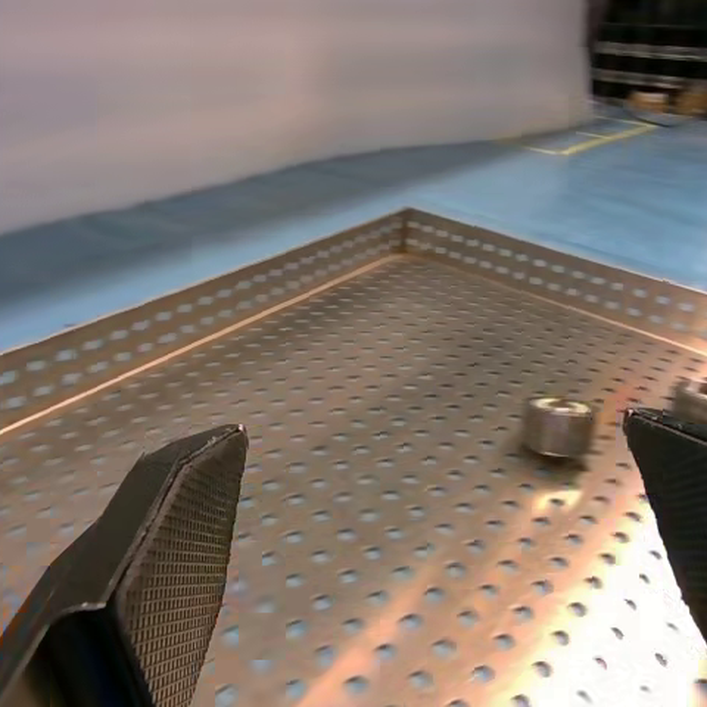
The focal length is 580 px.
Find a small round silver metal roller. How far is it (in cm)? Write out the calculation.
Position in the image: (558, 423)
Edges: (524, 422), (592, 432)
Size in the image = √((592 - 524)² + (432 - 422)²) = 69 px
Actual size ≈ 3.3 cm
Depth = focal length × actual size / size in the image = 580 × 3.3 / 69 = 27.7 cm
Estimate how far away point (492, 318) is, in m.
0.399
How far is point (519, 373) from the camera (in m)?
0.342
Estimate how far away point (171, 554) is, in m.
0.072
